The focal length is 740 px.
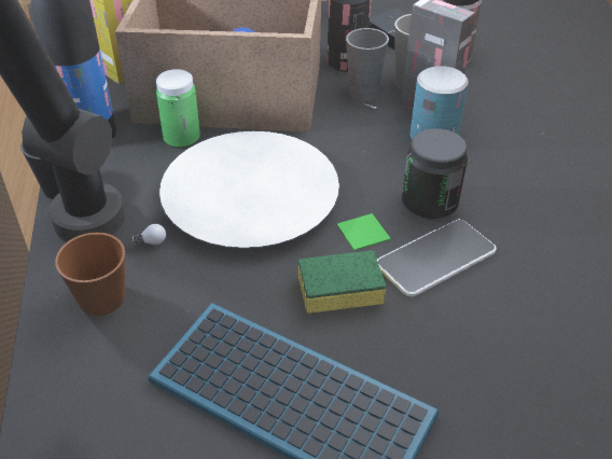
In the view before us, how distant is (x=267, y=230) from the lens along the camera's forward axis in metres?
1.025

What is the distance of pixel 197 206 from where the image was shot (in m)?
1.063

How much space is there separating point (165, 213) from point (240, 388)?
13.13 inches

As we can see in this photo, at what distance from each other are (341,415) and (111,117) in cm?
63.7

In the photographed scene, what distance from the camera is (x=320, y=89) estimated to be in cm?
129.4

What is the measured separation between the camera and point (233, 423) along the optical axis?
31.43 inches

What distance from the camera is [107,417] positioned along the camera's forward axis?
0.812 meters

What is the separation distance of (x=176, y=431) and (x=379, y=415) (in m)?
0.223

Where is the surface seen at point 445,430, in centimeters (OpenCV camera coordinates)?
(14.9, 21.7, 81.2)

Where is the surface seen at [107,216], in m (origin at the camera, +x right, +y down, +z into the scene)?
(-0.276, -0.019, 1.003)

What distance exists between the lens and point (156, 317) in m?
0.918

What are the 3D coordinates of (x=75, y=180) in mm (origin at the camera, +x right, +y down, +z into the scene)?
(-305, -65, 956)

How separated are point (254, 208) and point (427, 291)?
27.4 centimetres

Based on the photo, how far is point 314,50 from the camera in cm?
117.0

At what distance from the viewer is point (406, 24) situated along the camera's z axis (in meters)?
1.259

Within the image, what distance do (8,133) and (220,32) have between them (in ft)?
6.250

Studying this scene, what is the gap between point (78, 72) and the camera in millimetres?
1073
